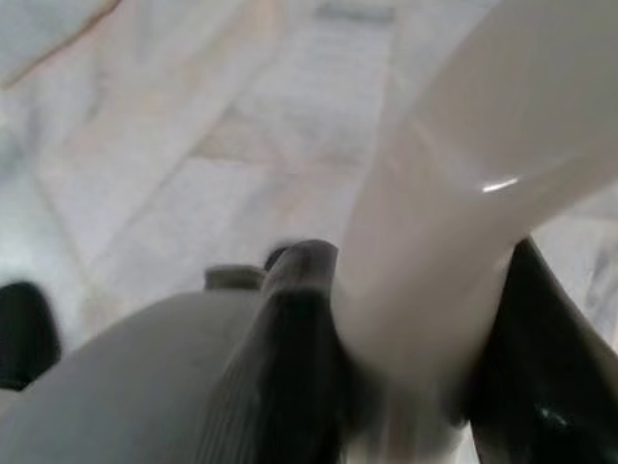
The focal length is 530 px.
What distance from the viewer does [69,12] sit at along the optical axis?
625 mm

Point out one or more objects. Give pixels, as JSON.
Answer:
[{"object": "curved white handle", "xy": [520, 147]}]

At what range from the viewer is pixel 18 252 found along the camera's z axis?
634 mm

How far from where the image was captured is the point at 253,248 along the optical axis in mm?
618

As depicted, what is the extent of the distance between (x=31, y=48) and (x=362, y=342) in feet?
2.295

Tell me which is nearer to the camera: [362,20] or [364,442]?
[364,442]

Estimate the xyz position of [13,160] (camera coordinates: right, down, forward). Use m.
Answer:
(-0.353, -0.086, 0.633)

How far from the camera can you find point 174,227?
619mm

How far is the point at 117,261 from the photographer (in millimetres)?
625

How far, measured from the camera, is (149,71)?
0.617 m

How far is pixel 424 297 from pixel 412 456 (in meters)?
0.032

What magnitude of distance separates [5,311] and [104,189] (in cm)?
18.2

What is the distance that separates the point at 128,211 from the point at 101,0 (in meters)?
0.251

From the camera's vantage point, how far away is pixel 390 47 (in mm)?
598

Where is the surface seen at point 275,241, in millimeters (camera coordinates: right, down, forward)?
(-39, 11, 615)

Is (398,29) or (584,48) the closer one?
(584,48)

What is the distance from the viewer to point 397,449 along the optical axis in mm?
76
